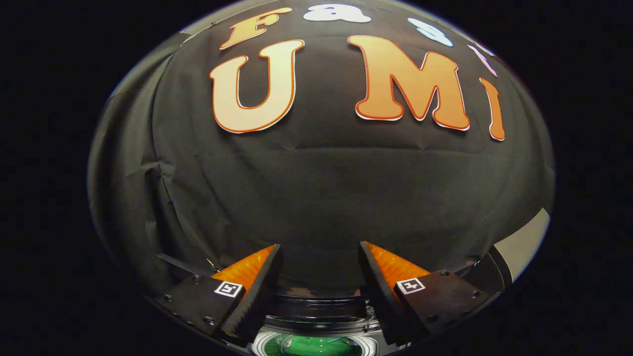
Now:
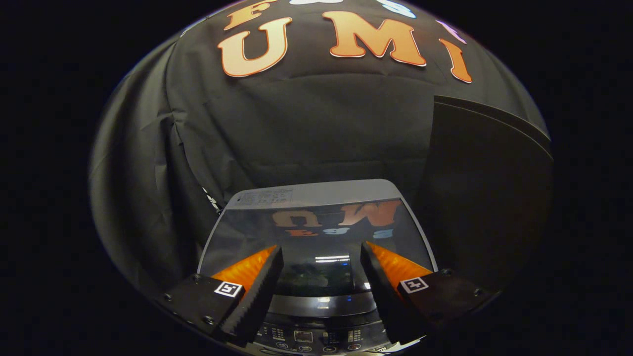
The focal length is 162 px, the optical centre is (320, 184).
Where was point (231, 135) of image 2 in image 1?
[225, 203]
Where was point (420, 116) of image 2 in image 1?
[447, 200]
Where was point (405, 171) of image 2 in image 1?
[417, 254]
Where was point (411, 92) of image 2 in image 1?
[445, 171]
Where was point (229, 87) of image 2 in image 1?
[222, 143]
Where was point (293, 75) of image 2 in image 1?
[302, 143]
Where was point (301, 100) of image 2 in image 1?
[310, 180]
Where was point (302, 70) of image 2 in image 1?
[314, 136]
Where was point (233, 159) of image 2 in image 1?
[228, 226]
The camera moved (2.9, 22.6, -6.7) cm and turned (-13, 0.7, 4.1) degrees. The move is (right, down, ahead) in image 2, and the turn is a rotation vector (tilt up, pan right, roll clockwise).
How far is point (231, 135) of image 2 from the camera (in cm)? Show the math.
Same point in image 1: (225, 203)
Lens distortion: too large to triangulate
Depth by eye: about 59.5 cm
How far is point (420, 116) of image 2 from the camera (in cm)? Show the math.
Same point in image 1: (447, 200)
Lens distortion: too large to triangulate
Depth by eye: about 47.1 cm
